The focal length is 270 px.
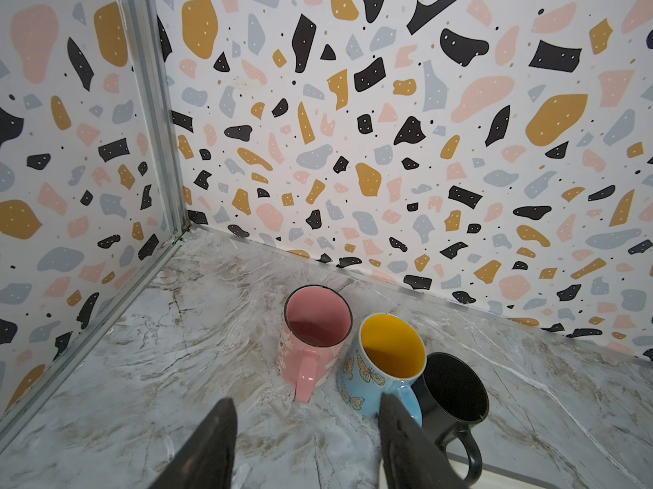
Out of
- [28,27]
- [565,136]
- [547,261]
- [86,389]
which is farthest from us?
[547,261]

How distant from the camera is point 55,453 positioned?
27.2 centimetres

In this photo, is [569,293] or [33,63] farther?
[569,293]

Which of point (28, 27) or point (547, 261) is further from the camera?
point (547, 261)

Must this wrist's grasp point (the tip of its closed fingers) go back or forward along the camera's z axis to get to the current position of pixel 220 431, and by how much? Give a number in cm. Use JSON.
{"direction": "back", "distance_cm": 1.8}

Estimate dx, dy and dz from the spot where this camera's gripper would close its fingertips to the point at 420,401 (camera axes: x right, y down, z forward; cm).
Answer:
(11.9, 12.3, 24.1)

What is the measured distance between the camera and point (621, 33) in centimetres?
34.5

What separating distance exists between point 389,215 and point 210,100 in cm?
35.7

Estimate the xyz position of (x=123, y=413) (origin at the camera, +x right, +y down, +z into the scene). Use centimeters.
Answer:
(-25.1, 19.4, 31.3)

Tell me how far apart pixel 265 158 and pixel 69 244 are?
0.316 metres

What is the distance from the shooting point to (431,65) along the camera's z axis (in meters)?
0.383

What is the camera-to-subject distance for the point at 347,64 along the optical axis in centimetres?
39.4

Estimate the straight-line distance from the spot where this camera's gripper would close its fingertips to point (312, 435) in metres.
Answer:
0.311

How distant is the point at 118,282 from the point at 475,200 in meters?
0.638

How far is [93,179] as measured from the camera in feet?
1.248

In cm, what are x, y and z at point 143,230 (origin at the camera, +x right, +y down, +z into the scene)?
(-35.2, -2.4, 50.4)

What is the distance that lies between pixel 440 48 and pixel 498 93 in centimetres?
9.8

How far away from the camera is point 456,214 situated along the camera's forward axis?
0.499m

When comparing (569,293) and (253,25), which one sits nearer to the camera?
(253,25)

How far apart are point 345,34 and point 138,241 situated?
1.554 feet

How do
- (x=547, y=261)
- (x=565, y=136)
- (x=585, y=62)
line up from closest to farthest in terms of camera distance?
1. (x=585, y=62)
2. (x=565, y=136)
3. (x=547, y=261)

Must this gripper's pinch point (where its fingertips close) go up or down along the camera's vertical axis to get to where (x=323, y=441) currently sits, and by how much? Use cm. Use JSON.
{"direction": "down", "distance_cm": 18.3}

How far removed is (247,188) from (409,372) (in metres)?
0.407

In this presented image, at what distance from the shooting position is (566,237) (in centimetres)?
49.1

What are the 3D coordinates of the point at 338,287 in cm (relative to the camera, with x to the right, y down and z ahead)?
(2.1, 8.2, 54.0)

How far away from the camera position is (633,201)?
1.453ft

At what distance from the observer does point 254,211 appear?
56.1 cm
